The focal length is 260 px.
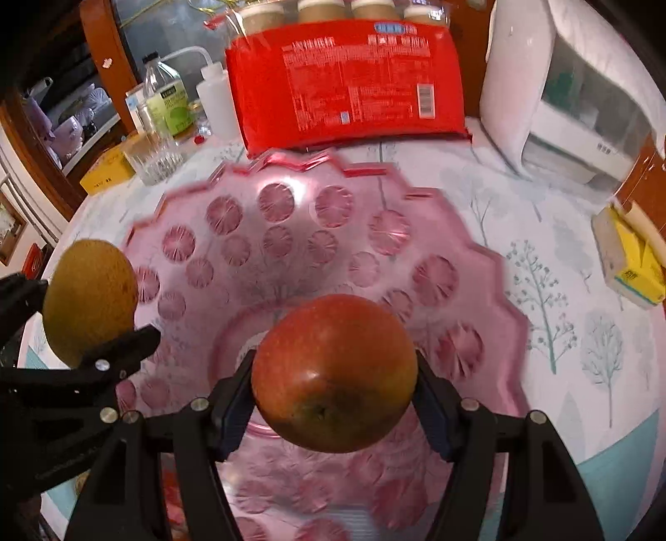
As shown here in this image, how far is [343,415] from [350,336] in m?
0.027

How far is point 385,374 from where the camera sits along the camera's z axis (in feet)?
0.254

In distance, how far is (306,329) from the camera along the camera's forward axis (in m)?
0.084

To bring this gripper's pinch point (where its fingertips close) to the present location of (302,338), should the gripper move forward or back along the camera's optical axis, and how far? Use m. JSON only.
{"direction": "back", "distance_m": 0.047}

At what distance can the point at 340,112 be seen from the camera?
0.229 meters

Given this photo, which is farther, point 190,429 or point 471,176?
point 471,176

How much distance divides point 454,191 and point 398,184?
12.8cm

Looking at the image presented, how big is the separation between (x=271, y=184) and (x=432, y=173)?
7.14 inches

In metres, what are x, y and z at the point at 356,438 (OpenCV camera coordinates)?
(0.008, 0.055, 0.080)

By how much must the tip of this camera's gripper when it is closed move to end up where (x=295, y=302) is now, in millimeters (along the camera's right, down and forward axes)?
(-29, -25, 54)

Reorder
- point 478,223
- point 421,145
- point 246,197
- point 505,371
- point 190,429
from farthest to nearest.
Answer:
point 421,145, point 478,223, point 246,197, point 505,371, point 190,429

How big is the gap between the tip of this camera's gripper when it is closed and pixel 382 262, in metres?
0.070

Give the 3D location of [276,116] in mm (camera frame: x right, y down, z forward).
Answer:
(-63, -183, 226)

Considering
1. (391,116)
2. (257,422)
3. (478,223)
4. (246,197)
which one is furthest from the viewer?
(391,116)

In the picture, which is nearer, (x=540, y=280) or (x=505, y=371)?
(x=505, y=371)

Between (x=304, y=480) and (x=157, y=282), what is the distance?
0.176 metres

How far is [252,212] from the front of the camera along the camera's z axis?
0.180 m

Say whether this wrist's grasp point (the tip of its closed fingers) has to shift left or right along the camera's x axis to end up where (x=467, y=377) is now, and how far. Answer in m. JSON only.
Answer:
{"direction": "right", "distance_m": 0.066}

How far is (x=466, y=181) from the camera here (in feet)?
0.794

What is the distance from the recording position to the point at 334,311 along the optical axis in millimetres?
89

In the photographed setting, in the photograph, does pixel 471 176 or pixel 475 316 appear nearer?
pixel 475 316

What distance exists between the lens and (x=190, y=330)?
0.170 metres

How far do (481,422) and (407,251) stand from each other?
0.112 metres

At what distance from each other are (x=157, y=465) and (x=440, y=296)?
0.154 meters

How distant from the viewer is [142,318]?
15.0 centimetres

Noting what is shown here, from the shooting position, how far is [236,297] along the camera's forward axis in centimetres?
18.6

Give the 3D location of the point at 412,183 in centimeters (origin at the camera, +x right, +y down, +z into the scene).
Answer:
(8.2, -10.8, 24.2)
